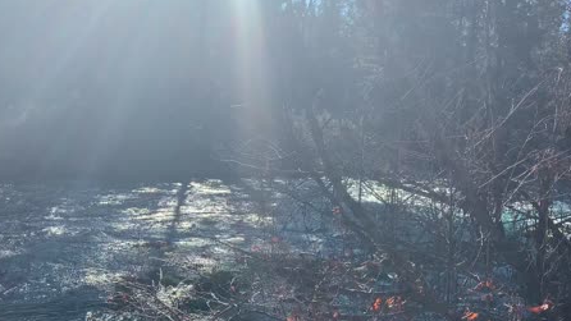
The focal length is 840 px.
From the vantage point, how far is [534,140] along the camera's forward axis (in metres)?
6.83

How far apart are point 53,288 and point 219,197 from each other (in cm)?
1084

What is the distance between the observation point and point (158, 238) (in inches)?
595

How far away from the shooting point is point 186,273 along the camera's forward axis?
12017 mm

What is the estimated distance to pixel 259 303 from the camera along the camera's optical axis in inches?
310

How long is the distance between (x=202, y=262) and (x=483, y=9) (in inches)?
228

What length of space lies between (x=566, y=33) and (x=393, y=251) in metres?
2.75

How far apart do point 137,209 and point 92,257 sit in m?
6.08

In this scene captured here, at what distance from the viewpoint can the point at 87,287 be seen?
11296 mm

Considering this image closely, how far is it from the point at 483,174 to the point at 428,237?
1548mm

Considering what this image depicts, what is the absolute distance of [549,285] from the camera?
6.73 m

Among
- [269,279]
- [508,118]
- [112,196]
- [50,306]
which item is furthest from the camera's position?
[112,196]

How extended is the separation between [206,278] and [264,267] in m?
3.21

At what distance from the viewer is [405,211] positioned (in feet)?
25.9

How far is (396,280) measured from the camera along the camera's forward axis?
24.4ft

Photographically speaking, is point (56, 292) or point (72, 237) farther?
point (72, 237)

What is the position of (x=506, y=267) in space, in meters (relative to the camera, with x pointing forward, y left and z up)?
(7.44, -1.95, -0.95)

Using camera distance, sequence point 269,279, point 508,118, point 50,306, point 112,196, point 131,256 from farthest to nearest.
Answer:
point 112,196
point 131,256
point 50,306
point 269,279
point 508,118

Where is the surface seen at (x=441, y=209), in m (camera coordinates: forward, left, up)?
(7.27, -1.34, -0.42)

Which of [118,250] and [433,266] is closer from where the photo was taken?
[433,266]

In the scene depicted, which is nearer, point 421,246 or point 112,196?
point 421,246

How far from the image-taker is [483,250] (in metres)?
7.02

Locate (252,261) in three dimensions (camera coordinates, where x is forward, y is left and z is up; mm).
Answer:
(9323, 366, -1133)
